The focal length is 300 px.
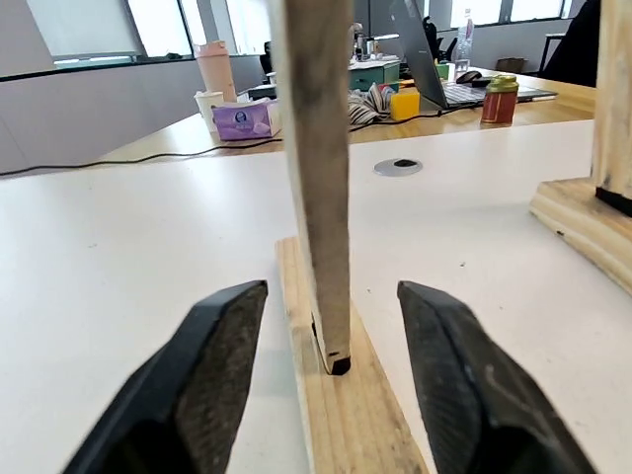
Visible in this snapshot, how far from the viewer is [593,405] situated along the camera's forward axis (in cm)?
12.0

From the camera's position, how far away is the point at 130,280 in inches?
8.93

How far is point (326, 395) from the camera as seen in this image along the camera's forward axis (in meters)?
0.112

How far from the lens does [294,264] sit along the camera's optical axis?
19.0 centimetres

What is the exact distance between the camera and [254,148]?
1.873ft

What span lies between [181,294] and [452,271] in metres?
0.184

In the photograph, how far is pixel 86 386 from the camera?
155 mm

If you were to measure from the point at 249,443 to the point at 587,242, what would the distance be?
0.229 meters

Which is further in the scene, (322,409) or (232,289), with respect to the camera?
(322,409)

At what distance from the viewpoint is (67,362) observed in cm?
16.9

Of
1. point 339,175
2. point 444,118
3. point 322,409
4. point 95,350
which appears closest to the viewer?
point 339,175

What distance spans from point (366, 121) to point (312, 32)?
0.664 metres

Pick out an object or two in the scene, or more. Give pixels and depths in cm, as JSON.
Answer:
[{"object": "short bar", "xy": [318, 178], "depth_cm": 6.3}]

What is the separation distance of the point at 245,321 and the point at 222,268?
15.7 centimetres

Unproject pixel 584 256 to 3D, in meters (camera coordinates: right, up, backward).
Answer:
(0.168, 0.003, -0.195)

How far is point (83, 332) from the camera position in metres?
0.187

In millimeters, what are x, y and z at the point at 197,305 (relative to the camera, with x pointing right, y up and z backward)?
(-31, -11, -73)

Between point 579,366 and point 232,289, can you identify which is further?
point 579,366
